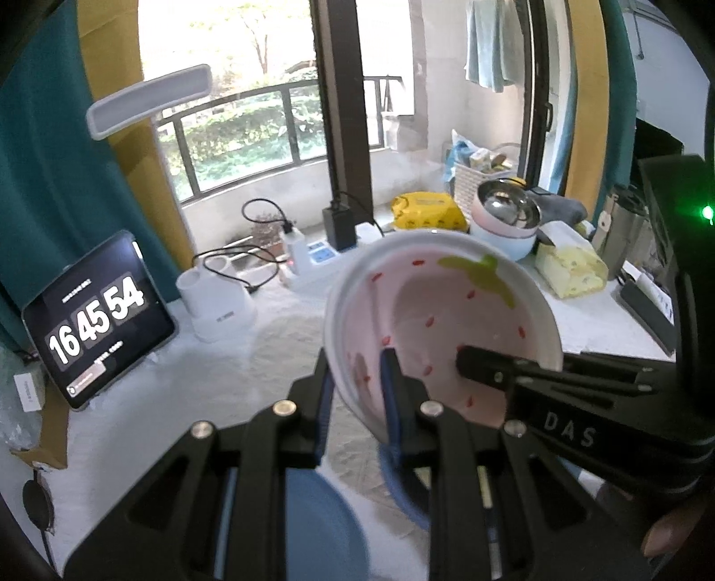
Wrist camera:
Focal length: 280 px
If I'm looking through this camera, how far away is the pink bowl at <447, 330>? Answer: about 16.5 centimetres
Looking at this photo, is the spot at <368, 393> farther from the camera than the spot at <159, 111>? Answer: no
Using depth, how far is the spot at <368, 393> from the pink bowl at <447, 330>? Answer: about 7.1 centimetres
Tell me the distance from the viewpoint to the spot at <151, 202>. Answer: about 28.8 centimetres
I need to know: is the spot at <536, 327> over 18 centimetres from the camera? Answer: no
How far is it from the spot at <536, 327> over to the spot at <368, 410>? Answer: about 10.2 centimetres
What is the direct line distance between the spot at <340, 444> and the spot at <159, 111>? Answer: about 40.5 centimetres
